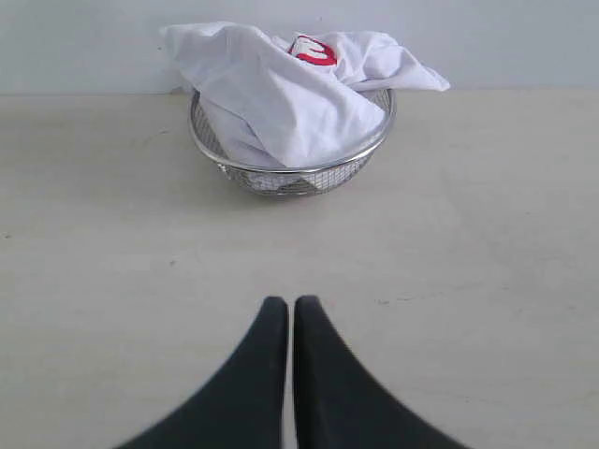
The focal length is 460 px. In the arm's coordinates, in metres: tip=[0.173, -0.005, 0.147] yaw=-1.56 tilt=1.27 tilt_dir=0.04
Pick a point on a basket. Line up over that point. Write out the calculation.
Basket: pixel (291, 177)
Where the gripper would land: below the picture
Error right in the picture ≈ -0.012 m
Error up in the picture ≈ 0.244 m
Picture right, in the arm's axes = (cos(yaw), sin(yaw)) = (cos(-1.56), sin(-1.56)) = (0.011, -1.000)
Picture up, in the arm's axes = (-sin(yaw), cos(yaw)) = (1.000, 0.011)
Move = error right * picture right + error up * picture up = -0.012 * (0.011, -1.000) + 0.244 * (1.000, 0.011) = (0.244, 0.015) m
Target = tip + move = (0.173, -0.005) + (0.244, 0.015) = (0.417, 0.010) m
Distance to move = sqrt(0.244^2 + 0.015^2) = 0.244 m
Lined up before moving (within 0.02 m)? 0.244 >= 0.02, so no
